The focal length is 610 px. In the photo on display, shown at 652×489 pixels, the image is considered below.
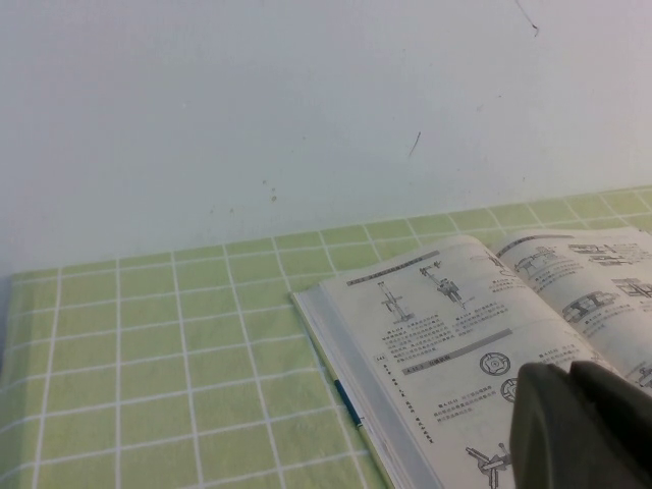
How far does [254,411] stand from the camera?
1.398 feet

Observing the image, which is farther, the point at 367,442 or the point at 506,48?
the point at 506,48

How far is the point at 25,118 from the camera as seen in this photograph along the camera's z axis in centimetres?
47.2

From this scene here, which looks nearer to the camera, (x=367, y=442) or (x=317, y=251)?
(x=367, y=442)

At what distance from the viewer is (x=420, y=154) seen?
62.6 centimetres

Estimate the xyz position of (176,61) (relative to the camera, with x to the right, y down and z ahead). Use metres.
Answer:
(-0.115, -0.150, 0.485)

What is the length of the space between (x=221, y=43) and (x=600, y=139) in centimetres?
45.5

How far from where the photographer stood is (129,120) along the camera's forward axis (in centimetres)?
50.1

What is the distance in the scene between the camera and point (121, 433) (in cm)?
40.4

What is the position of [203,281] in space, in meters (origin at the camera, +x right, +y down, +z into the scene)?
(-0.107, 0.026, 0.551)

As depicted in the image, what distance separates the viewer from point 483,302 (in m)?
0.497

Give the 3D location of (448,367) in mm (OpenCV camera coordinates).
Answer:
(91, 83, 448)

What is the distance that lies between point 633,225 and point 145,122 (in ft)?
1.787

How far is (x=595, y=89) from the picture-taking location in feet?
2.157

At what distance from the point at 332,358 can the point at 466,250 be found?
0.172 m

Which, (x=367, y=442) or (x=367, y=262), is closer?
(x=367, y=442)

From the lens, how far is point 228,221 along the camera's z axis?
592 millimetres

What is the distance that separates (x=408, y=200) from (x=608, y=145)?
257 millimetres

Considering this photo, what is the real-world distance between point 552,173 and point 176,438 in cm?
52.1

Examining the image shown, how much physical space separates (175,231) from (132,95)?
137mm

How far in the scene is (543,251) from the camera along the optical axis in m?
0.585
